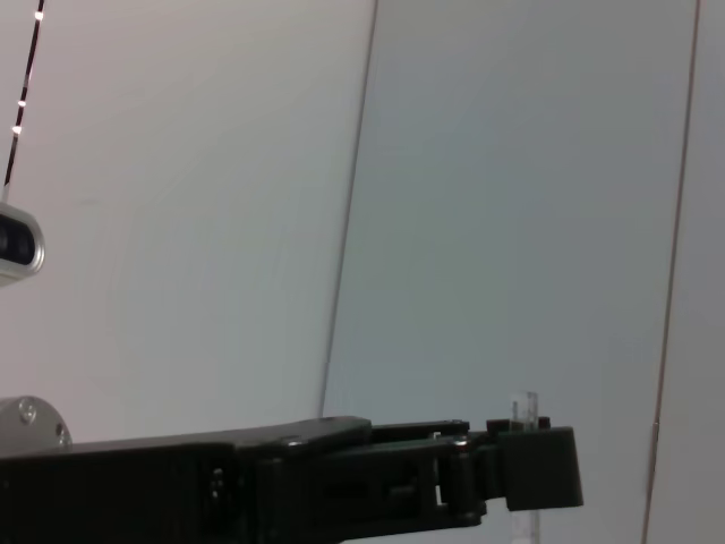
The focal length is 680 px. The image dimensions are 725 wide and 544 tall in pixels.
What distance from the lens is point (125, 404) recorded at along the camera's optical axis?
0.698 meters

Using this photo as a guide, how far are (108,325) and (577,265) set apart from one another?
0.452 m

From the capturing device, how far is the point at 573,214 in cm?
57.3

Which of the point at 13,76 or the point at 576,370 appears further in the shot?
the point at 13,76

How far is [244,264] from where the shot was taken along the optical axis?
2.491 feet

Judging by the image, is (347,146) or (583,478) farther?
(347,146)

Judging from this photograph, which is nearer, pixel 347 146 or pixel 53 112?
pixel 53 112

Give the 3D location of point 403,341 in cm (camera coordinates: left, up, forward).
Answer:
(-3.5, -7.1, 70.8)

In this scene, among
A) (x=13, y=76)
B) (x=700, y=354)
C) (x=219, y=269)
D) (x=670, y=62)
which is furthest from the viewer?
(x=219, y=269)

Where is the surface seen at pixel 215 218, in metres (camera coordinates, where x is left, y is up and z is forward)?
(0.166, 0.060, 0.743)

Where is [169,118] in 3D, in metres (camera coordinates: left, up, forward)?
(0.208, 0.161, 0.717)

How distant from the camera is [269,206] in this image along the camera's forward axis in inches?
30.53

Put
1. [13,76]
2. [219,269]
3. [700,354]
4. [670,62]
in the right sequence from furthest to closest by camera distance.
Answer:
1. [219,269]
2. [13,76]
3. [670,62]
4. [700,354]

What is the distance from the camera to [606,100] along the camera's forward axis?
1.873 ft

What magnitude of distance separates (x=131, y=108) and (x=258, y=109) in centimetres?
13.8

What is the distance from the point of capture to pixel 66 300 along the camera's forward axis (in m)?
0.669

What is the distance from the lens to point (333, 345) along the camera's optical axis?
2.645 feet

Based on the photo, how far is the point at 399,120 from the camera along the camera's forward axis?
2.579 feet

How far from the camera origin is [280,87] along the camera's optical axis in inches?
30.87

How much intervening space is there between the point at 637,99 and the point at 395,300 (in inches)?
12.13

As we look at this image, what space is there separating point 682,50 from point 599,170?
0.106 m

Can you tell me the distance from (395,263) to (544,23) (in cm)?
27.7

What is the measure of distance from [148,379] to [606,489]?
451mm
